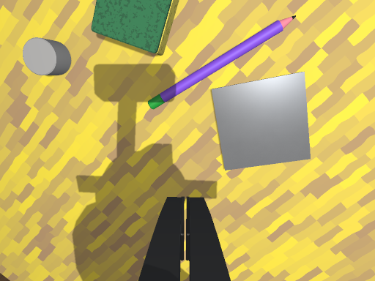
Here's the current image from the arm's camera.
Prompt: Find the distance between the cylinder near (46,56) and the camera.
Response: The depth is 0.215 metres.

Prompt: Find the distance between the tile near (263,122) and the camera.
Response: The depth is 0.228 metres.

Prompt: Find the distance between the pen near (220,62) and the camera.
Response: The depth is 0.214 metres.

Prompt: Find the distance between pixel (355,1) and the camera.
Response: The depth is 0.198 metres.

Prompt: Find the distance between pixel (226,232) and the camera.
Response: The depth is 0.271 metres.

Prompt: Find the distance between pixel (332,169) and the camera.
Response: The depth is 0.238 metres.

